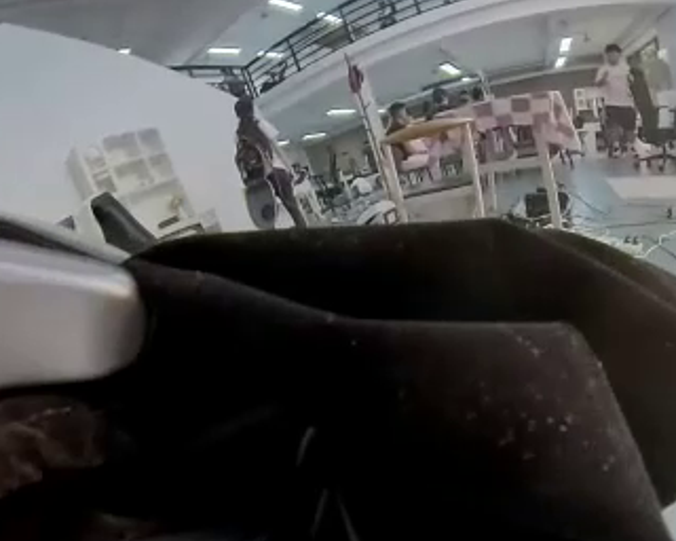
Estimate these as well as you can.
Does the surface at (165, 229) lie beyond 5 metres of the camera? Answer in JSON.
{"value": false}
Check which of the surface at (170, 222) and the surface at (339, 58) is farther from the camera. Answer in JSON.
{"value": "surface at (339, 58)"}
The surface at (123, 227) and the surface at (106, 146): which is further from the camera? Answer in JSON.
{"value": "surface at (106, 146)"}
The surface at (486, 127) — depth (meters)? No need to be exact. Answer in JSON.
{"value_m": 1.4}
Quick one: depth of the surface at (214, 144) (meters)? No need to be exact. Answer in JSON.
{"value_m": 4.1}
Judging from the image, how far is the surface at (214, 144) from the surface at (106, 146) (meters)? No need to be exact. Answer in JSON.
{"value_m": 1.4}
